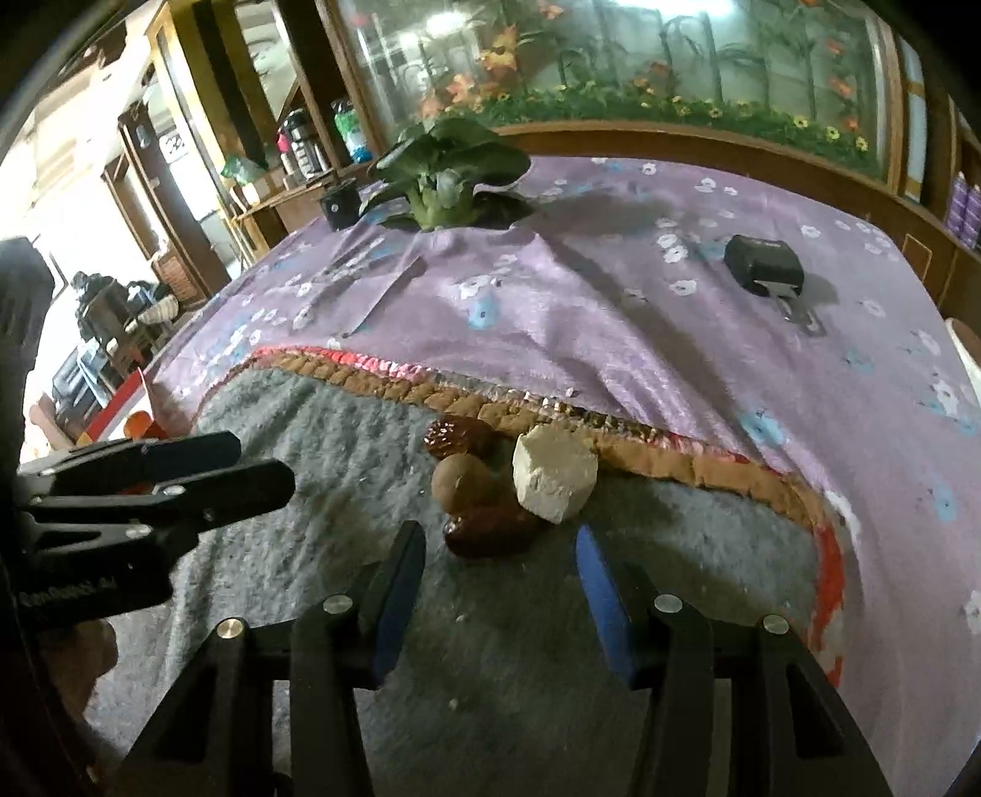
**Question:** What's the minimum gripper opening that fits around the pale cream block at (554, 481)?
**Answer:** around 2.9 centimeters

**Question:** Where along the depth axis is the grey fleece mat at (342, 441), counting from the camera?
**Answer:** around 17.8 centimeters

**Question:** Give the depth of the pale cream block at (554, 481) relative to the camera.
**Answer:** around 11.6 centimeters

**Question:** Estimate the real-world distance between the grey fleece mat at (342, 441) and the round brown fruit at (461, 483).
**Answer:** around 8.1 centimeters

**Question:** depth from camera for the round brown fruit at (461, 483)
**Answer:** around 13.0 centimeters

